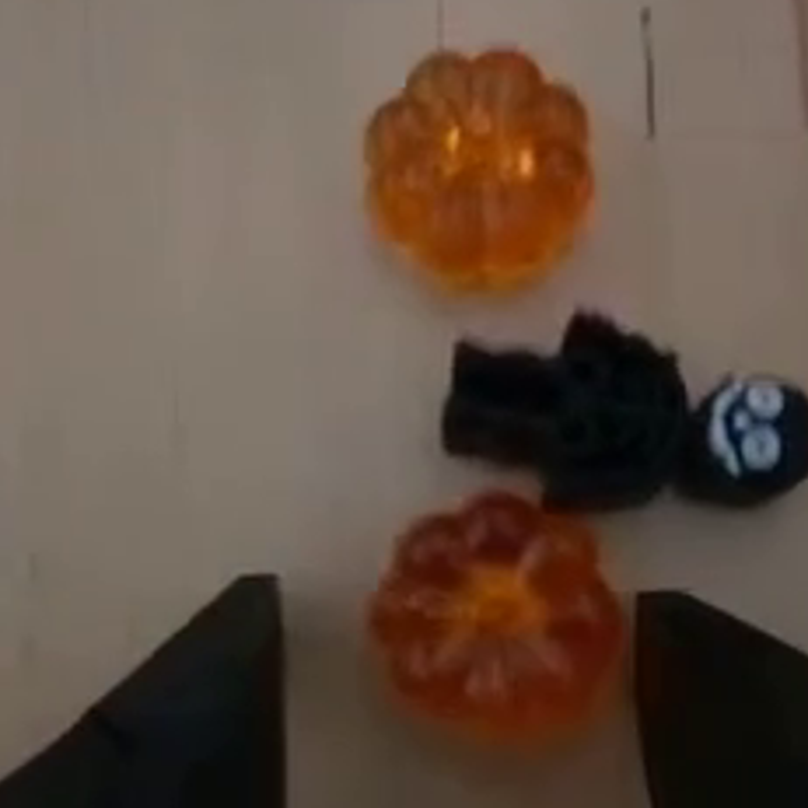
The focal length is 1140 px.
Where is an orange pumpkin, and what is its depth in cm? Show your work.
Location: (498, 620)
Opposite edges: (451, 507), (542, 742)
Size in pixels = √((542 - 451)² + (742 - 507)²) = 252 px
Actual size ≈ 2.4 cm
Depth = focal length × actual size / size in pixels = 1140 × 2.4 / 252 = 10.9 cm
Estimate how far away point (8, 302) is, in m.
0.120
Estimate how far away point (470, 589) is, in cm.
10.9
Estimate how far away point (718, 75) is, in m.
0.121
